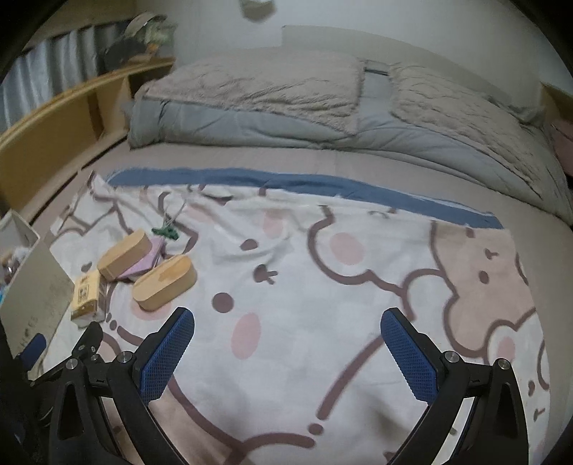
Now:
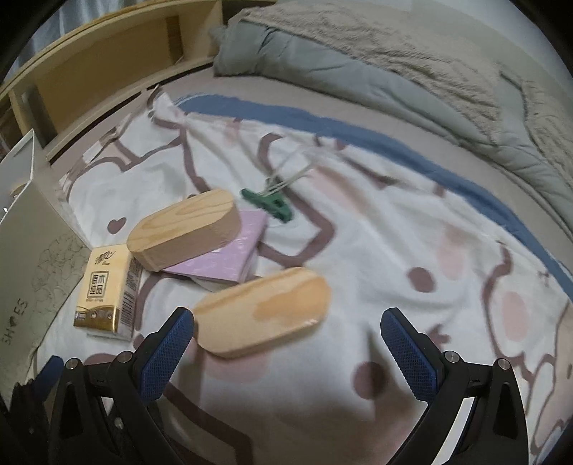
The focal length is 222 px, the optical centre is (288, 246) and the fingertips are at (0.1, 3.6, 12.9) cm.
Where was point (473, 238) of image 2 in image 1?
[288, 211]
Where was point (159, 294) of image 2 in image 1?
[117, 292]
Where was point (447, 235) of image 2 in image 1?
[268, 215]
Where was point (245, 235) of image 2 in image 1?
[153, 249]
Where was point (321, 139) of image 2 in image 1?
[191, 187]
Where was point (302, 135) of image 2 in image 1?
[181, 187]
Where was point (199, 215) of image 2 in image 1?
[131, 242]
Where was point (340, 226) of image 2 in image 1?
[199, 232]
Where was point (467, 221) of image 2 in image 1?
[284, 202]
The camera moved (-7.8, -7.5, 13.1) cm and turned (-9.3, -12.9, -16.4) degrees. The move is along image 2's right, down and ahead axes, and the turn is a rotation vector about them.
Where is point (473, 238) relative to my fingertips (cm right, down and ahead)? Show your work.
Match in image 1: (288, 211)
Lens distortion: too large to triangulate
Depth: about 14.6 cm
Right of the camera: about 16.5 cm
Down from the camera: about -0.7 cm
From the fingertips = (right, down, depth) - fingertips = (16.5, -0.7, 14.6) - (0.1, 3.6, 12.9) = (16.4, -4.3, 1.7) cm
Between the fingers? no
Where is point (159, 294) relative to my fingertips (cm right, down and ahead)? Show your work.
Match in image 1: (117, 292)
Lens distortion: too large to triangulate
Depth: about 14.4 cm
Right of the camera: about -9.7 cm
Down from the camera: about 3.6 cm
From the fingertips = (right, down, depth) - fingertips = (-9.7, 3.6, 14.4) - (0.1, 3.6, 12.9) = (-9.8, 0.0, 1.5) cm
Between the fingers? no
